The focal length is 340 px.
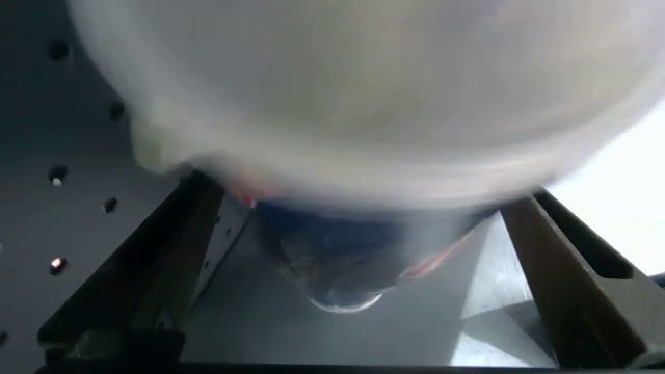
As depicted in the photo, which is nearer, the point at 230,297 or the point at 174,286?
the point at 174,286

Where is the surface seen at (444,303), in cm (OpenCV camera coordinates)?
(7.4, 7.2, 22.1)

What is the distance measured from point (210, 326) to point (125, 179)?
113 millimetres

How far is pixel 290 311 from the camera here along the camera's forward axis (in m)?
0.206

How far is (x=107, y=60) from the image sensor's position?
10.0 centimetres

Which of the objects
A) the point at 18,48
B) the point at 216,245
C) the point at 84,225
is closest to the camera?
the point at 18,48

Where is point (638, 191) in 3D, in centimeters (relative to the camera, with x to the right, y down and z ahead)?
(24.2, -0.2, 26.5)

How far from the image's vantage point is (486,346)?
0.209m

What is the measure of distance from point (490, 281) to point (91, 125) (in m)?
0.235

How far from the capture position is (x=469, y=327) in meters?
0.215

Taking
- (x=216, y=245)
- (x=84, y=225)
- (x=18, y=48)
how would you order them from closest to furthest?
(x=18, y=48) < (x=84, y=225) < (x=216, y=245)

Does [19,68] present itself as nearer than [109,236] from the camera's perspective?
Yes

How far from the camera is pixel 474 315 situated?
0.717 ft

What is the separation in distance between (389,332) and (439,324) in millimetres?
34

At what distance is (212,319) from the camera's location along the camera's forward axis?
0.654ft

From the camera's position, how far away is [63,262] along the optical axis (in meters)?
0.110

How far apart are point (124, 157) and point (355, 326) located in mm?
155

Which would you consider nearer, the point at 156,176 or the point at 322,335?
the point at 156,176

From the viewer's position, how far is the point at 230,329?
0.199 metres

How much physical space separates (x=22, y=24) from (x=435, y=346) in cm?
22.8

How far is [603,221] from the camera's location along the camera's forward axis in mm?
252

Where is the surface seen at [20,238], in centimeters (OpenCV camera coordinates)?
(-8.6, 1.2, 9.4)

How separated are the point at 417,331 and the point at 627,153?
0.238m
